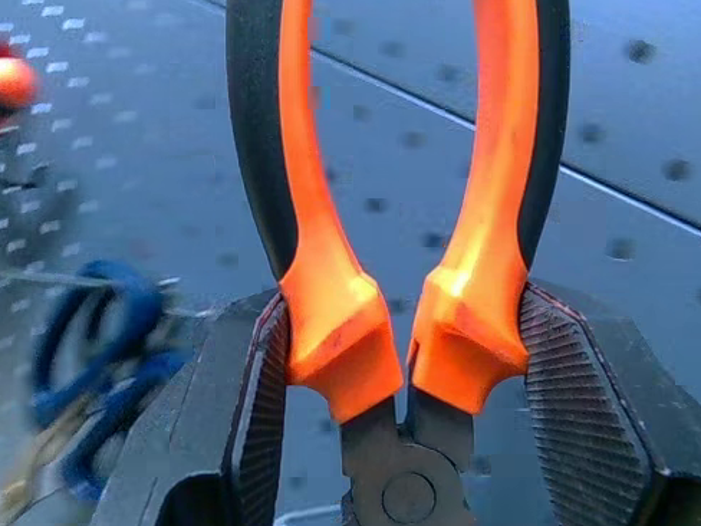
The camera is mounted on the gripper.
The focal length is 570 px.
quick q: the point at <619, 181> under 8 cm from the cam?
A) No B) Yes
A
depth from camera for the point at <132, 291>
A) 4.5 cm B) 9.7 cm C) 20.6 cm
C
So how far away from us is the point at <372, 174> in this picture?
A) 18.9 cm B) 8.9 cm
A
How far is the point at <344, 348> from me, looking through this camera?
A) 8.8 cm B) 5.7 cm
A
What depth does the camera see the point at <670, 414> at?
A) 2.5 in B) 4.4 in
A
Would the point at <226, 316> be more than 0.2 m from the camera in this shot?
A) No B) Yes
A
